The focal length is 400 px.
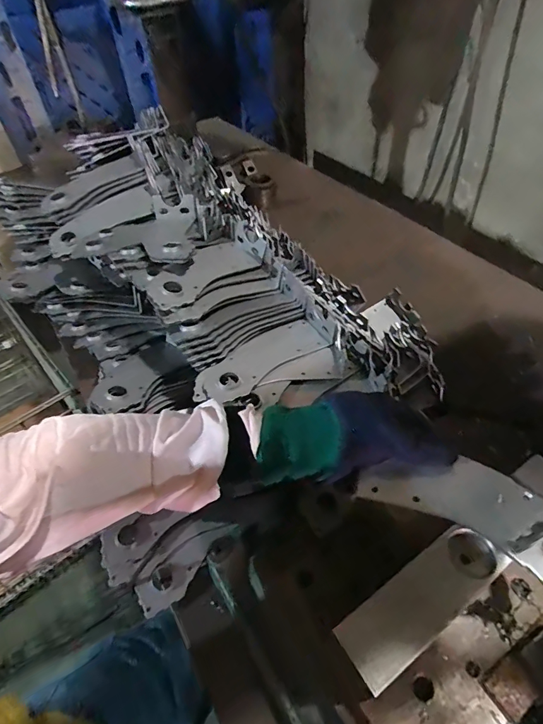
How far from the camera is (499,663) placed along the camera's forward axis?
310 millimetres

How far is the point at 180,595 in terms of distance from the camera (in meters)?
0.42

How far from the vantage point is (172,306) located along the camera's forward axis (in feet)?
1.46

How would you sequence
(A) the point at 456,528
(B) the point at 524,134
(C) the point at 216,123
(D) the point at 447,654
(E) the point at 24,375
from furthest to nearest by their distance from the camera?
(C) the point at 216,123 > (E) the point at 24,375 > (B) the point at 524,134 > (D) the point at 447,654 > (A) the point at 456,528

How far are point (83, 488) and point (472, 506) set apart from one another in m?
0.29

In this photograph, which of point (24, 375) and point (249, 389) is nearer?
point (249, 389)

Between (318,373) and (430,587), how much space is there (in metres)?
0.25

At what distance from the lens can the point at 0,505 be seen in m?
0.27

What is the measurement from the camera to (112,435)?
0.31m

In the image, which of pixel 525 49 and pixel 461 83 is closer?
pixel 525 49

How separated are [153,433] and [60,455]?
66 millimetres

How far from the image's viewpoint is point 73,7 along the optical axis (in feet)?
3.58

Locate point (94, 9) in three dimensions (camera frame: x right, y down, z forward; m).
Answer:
(-0.493, -0.981, 1.112)

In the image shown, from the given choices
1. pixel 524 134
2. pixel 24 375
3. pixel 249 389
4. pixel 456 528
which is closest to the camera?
pixel 456 528

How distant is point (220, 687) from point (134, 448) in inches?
10.30

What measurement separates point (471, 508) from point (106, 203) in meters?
0.63

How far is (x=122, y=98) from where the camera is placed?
1.49 meters

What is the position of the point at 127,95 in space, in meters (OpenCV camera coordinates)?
(-0.538, -0.993, 1.490)

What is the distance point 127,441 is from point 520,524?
295 millimetres

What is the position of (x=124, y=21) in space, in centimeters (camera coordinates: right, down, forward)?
(-42.0, -97.2, 114.2)

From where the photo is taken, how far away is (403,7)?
47.43 inches

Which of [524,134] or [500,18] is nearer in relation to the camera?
[500,18]

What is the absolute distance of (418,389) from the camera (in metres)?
0.54
